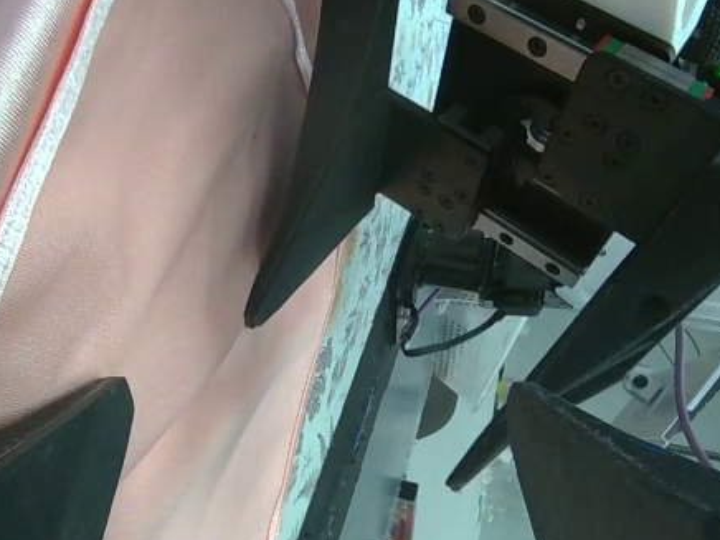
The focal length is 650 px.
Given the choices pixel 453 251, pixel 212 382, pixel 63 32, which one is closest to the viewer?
pixel 63 32

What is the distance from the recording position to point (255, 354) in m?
0.244

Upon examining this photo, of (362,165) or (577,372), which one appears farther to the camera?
(362,165)

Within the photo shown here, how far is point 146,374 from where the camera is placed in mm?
165

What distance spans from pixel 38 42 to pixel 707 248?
0.153 meters

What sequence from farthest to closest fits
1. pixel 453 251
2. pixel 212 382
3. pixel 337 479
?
pixel 453 251
pixel 337 479
pixel 212 382

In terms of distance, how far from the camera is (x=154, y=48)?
150 mm

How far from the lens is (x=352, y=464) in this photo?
493 mm

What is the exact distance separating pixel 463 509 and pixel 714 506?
2.702 meters

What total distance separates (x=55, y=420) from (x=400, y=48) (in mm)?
377

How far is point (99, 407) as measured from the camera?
0.417ft

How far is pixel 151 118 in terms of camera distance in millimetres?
153

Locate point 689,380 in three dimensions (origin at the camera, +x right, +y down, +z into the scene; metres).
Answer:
(0.483, 0.163, 0.965)

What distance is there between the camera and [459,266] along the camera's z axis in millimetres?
607

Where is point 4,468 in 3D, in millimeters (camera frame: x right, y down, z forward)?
(-51, 28, 88)

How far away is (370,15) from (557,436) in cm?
12.6

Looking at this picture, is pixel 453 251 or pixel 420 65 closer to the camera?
pixel 420 65

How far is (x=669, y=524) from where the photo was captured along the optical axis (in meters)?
0.081

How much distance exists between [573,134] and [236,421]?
14.9 cm

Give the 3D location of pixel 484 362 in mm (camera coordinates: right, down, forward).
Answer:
(231, 173, 1213)

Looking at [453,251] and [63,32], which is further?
[453,251]

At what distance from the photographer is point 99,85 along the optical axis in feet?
0.435

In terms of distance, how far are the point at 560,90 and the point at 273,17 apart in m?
0.093
